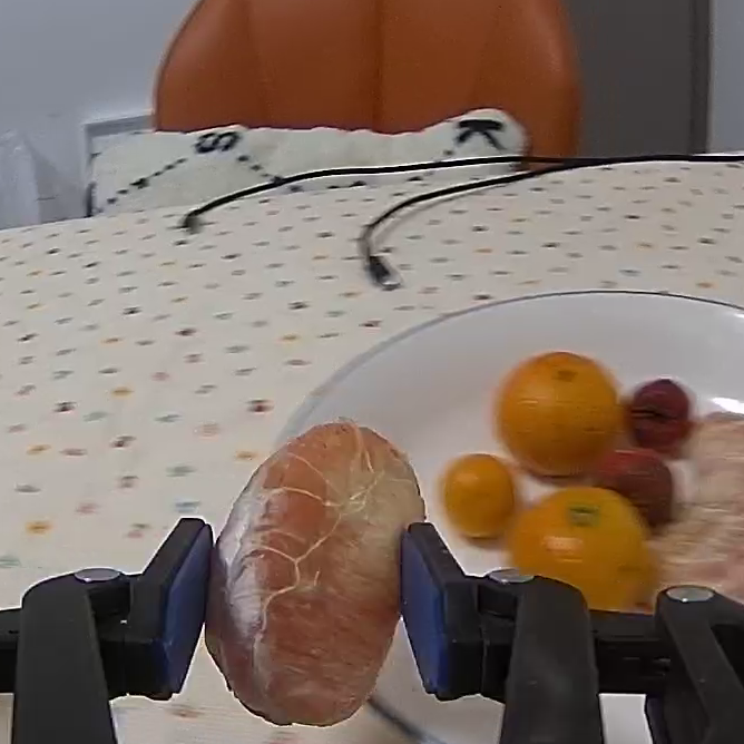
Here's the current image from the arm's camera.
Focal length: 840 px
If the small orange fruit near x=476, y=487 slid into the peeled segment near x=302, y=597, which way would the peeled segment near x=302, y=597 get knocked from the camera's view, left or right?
left
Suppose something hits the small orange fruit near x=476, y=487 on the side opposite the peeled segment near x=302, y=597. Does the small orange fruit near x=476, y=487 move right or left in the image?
left
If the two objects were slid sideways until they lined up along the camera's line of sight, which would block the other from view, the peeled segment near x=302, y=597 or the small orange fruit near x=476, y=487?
the peeled segment
